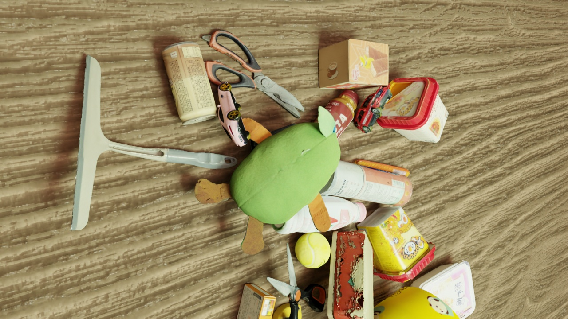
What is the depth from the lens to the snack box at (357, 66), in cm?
76.7
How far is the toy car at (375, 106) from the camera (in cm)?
78.5
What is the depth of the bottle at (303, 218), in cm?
75.9
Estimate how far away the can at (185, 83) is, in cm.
62.2
